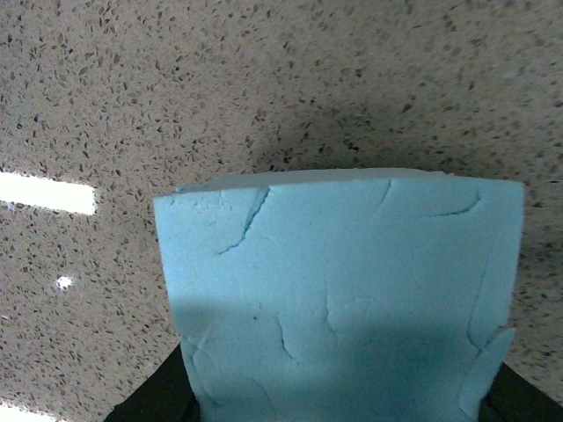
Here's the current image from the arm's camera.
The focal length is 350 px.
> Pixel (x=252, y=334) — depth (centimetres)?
6.0 cm
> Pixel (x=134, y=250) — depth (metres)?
0.144 m
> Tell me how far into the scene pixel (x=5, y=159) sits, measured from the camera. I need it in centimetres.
14.7 cm
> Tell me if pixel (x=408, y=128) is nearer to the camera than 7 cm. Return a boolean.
False
